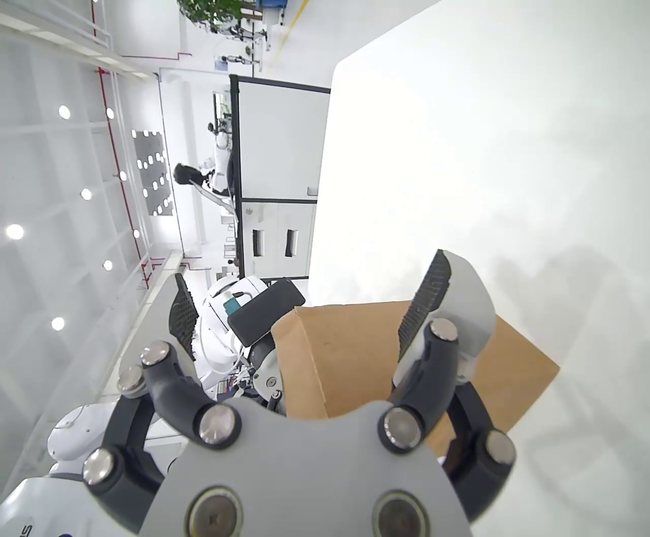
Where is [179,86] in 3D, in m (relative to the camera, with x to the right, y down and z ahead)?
(-3.016, -3.791, 5.119)

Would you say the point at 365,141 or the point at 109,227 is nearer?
the point at 365,141

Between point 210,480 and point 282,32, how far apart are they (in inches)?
208.60

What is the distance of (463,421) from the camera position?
0.245 feet

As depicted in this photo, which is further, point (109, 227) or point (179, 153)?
point (179, 153)

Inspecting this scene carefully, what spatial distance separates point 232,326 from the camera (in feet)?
0.652

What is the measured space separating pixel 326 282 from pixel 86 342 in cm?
535.1

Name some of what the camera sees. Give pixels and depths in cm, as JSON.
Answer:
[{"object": "carton", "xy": [350, 350], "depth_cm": 14.0}]

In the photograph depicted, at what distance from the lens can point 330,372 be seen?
12.5 cm

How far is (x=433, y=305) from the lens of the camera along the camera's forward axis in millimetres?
82

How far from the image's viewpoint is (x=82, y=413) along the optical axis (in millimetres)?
457

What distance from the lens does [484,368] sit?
0.462ft

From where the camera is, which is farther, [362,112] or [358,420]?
[362,112]

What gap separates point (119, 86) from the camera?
16.207 ft

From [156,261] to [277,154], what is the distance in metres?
6.860

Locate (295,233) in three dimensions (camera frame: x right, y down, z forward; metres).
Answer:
(-0.090, -0.103, 0.965)

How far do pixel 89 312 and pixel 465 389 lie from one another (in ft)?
18.962

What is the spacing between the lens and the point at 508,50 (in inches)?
6.58
